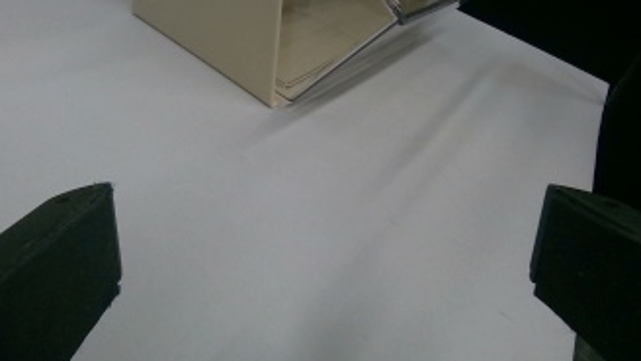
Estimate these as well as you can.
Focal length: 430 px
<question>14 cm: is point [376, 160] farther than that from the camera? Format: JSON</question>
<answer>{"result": true}</answer>
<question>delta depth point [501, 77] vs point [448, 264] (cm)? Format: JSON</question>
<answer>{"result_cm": 21.3}</answer>
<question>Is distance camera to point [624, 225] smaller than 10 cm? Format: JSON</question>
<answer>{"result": true}</answer>
